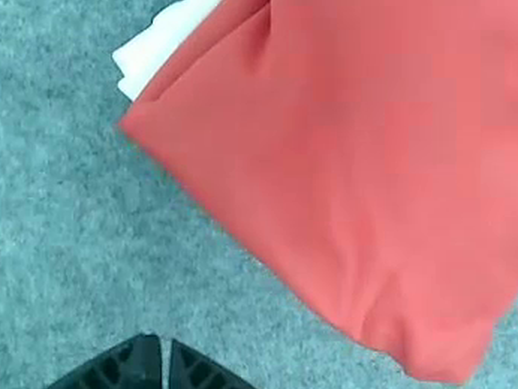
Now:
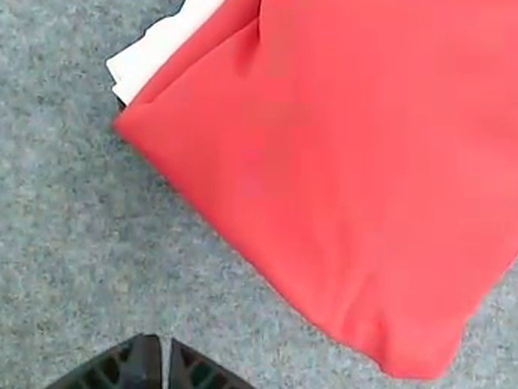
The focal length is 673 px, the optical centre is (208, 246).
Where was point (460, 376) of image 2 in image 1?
[496, 365]
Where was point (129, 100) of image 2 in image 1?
[135, 97]
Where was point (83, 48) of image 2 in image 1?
[91, 36]
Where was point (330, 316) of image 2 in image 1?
[348, 316]
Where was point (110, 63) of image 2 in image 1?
[116, 55]
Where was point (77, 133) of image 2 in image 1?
[88, 127]
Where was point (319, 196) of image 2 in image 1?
[336, 195]
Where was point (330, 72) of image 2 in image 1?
[347, 62]
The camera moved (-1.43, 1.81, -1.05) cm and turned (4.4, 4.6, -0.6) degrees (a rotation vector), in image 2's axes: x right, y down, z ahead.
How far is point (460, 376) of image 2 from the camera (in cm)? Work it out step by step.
Match in image 1: (496, 365)
Lens distortion: small
With the camera's turn undone = (496, 365) rotated by (-4.4, -4.6, 0.6) degrees = (437, 417)
Disparity in y = 417 - 376 = 41 px
Pixels from centre = 417 - 246 = 171 px
Depth = (focal length · move down - pixels from centre · move ahead) / disparity = (673 · 1.81 - 171 · (-1.05)) / 41 = (1218.13 - (-179.55)) / 41 = 1397.68 / 41 = 34.1 cm
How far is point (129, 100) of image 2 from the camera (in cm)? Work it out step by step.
Match in image 1: (135, 97)
Lens distortion: small
With the camera's turn undone = (135, 97) rotated by (-4.4, -4.6, 0.6) degrees = (82, 148)
Disparity in y = 148 - 100 = 48 px
Pixels from centre = 148 - 246 = -98 px
Depth = (focal length · move down - pixels from centre · move ahead) / disparity = (673 · 1.81 - (-98) · (-1.05)) / 48 = (1218.13 - 102.9) / 48 = 1115.23 / 48 = 23.2 cm
